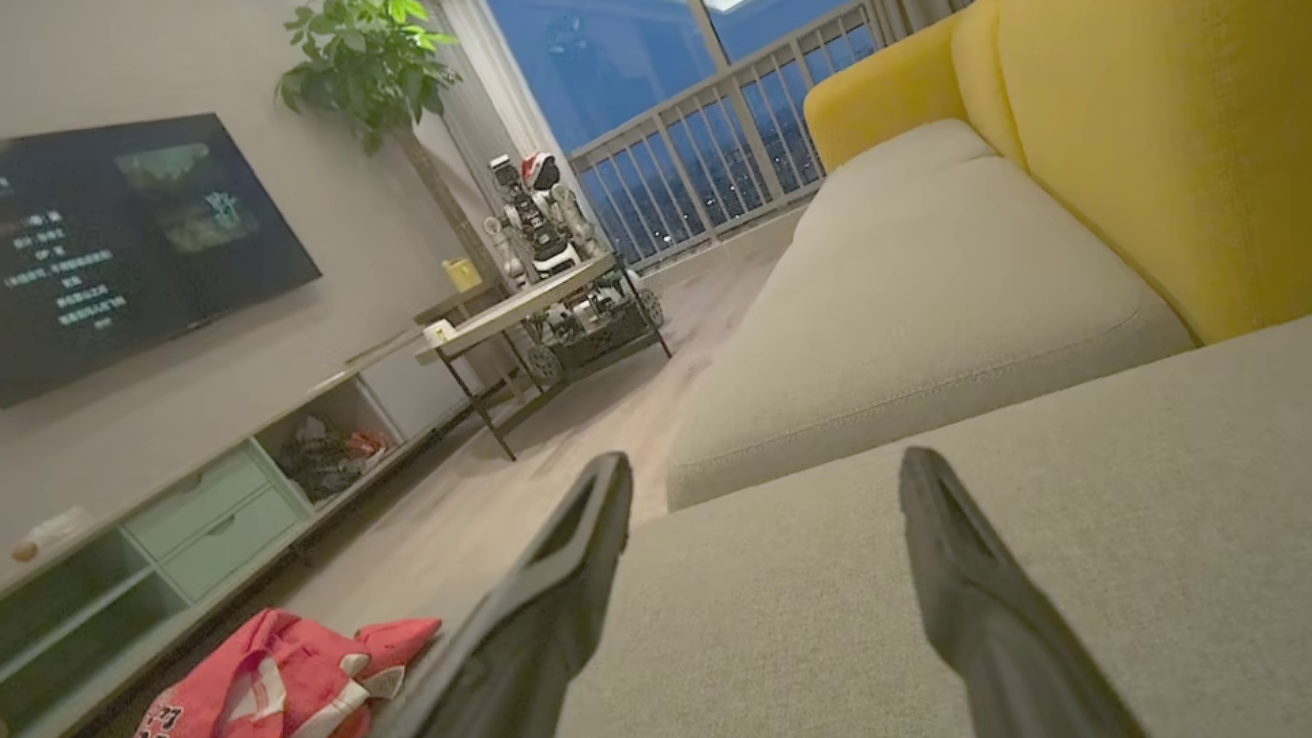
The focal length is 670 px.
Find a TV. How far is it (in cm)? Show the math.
Pixel: (79, 240)
Edge pixels: (45, 135), (136, 352)
Size in pixels = √((136 - 45)² + (352 - 135)²) = 235 px
Actual size ≈ 74.6 cm
Distance = focal length · actual size / size in pixels = 670 · 74.6 / 235 = 212.7 cm
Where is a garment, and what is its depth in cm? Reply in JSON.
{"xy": [255, 730], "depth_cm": 40.5}
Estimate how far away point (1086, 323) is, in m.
0.613
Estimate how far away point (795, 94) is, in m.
3.741
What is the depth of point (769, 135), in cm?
386.2
